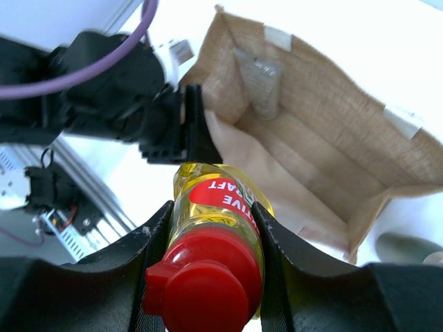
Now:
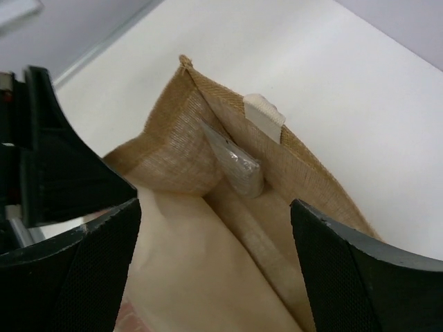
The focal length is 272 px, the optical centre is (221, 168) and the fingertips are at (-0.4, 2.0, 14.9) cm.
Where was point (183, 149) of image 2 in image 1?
[225, 75]
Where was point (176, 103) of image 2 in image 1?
[216, 40]
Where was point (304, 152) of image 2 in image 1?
[307, 49]
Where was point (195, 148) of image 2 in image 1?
[231, 75]
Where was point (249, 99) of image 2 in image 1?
[267, 24]
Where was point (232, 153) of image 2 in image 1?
[260, 65]
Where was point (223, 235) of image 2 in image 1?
[255, 148]
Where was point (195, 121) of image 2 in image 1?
[229, 53]
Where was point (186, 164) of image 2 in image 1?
[229, 88]
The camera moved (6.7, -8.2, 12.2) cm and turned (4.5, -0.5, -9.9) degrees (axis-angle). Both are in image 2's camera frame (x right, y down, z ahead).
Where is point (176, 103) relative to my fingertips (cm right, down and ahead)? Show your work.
Same point in image 1: (216, 40)
Lens distortion: small
Corrected for the turn = (216, 40) rotated by (-4.5, 0.5, 9.9) degrees = (238, 66)
Parallax in x = 238 - 176 = 62 px
Pixels from centre = 238 - 221 = 17 px
Depth = (focal length · move right - pixels from centre · move ahead) / parallax = (272 · 6.7 - 17 · 12.2) / 62 = (1822.4 - 207.4) / 62 = 1615 / 62 = 26.0 cm
Right of the camera = (x - centre x) · depth / focal length = (176 - 221) · 26.0 / 272 = -4.3 cm
Down from the camera = (y - centre y) · depth / focal length = (103 - 168) · 26.0 / 272 = -6.2 cm
From the fingertips = (right, down, depth) - fingertips = (-4.3, -6.2, 26.0) - (-0.4, 2.0, 14.9) = (-3.9, -8.2, 11.1) cm
Between the fingers? no
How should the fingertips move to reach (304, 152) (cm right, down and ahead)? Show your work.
Same point in image 1: (307, 49)
Lens distortion: small
Corrected for the turn = (307, 49) rotated by (-4.5, 0.5, 9.9) degrees = (324, 89)
Parallax in y = 89 - 152 = -63 px
Pixels from centre = 89 - 168 = -79 px
Depth = (focal length · move down - pixels from centre · move ahead) / parallax = (272 · (-8.2) - (-79) · 12.2) / (-63) = (-2230.4 - (-963.8)) / (-63) = -1266.6 / (-63) = 20.1 cm
Right of the camera = (x - centre x) · depth / focal length = (304 - 221) · 20.1 / 272 = 6.1 cm
Down from the camera = (y - centre y) · depth / focal length = (152 - 168) · 20.1 / 272 = -1.2 cm
From the fingertips = (right, down, depth) - fingertips = (6.1, -1.2, 20.1) - (-0.4, 2.0, 14.9) = (6.5, -3.2, 5.2) cm
Between the fingers? no
